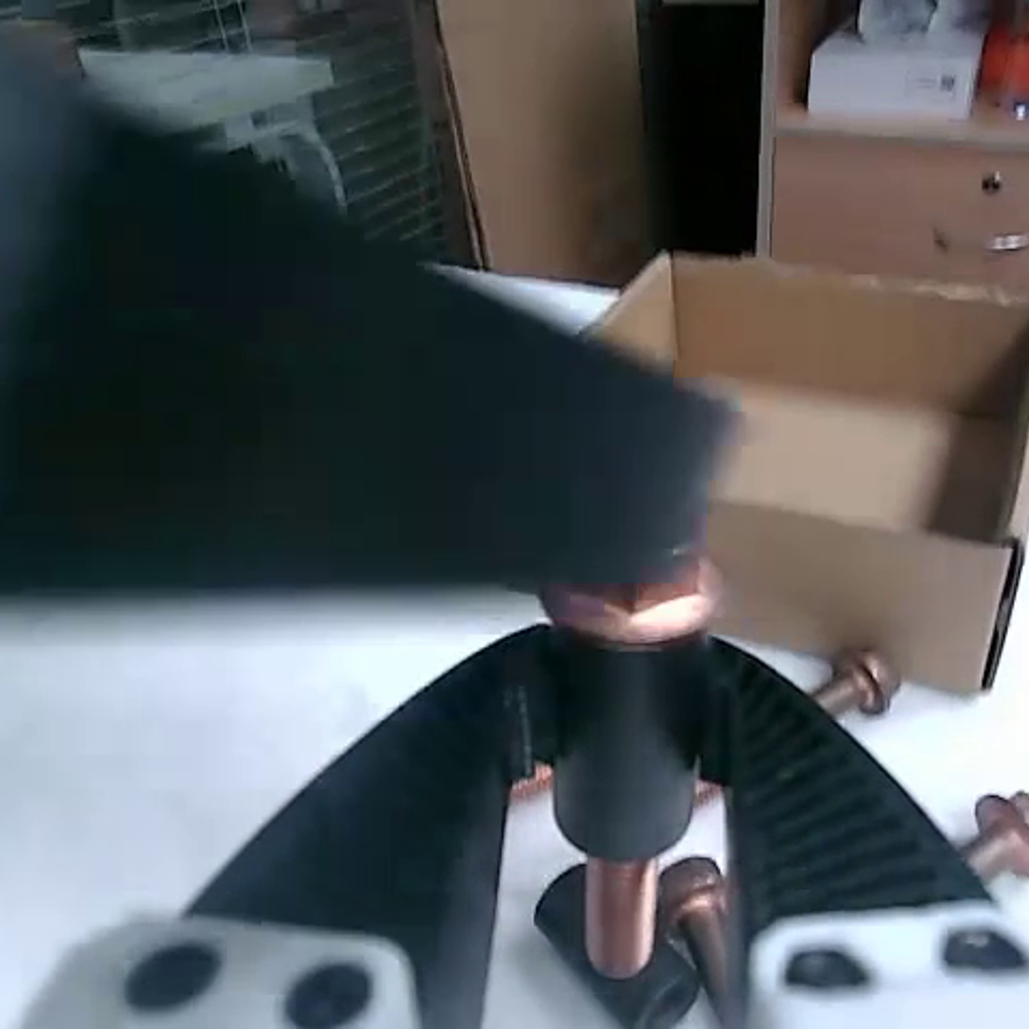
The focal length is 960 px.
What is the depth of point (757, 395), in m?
0.391
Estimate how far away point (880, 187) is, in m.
1.213
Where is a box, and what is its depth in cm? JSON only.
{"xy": [875, 498], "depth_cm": 33.1}
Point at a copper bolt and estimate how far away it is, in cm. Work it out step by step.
Pixel: (1017, 837)
Opposite edges: (1008, 801), (1014, 874)
Size in pixels = sqrt((1014 - 1008)**2 + (874 - 801)**2) = 73 px
Real size ~ 1.5 cm
Distance from the camera = focal length * real size / size in pixels = 960 * 1.5 / 73 = 19.7 cm
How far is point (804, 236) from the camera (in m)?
1.280
